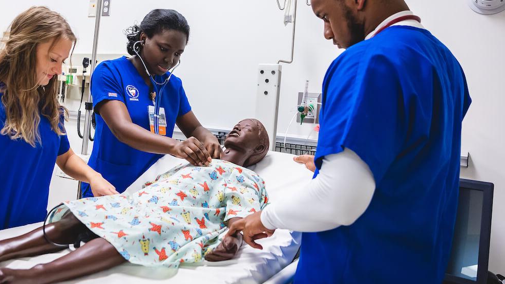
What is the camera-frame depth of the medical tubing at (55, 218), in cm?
118.8
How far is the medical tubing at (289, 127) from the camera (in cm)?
262.1
